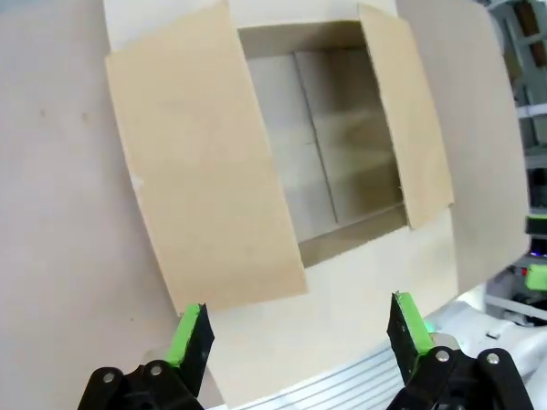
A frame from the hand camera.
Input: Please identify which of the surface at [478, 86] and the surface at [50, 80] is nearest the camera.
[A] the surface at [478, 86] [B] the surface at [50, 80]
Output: B
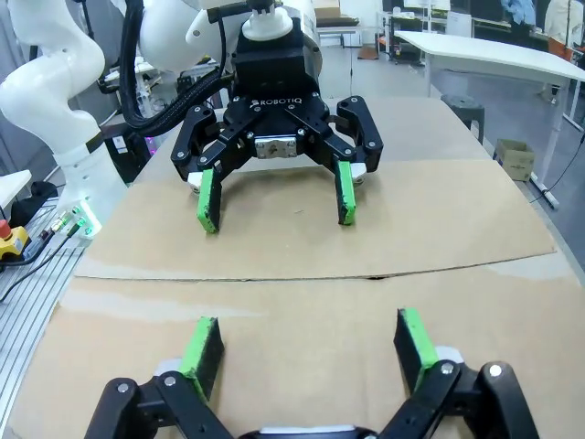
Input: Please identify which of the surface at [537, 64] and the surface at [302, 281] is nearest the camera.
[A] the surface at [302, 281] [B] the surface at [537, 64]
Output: A
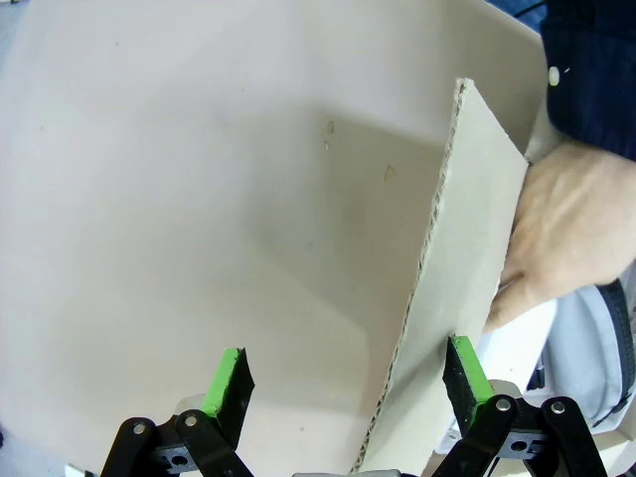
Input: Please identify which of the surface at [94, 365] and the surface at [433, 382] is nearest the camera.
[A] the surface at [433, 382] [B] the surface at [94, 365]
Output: A
